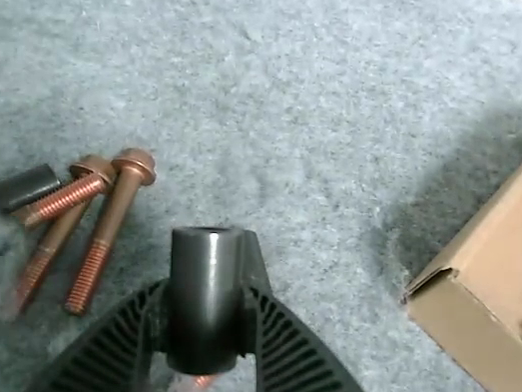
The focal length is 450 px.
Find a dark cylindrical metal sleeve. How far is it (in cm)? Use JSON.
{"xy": [204, 292], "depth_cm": 10.9}
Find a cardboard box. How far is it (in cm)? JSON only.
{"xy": [472, 298], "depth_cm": 15.6}
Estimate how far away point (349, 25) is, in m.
0.281
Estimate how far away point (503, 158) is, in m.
0.244
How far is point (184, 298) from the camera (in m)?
0.110
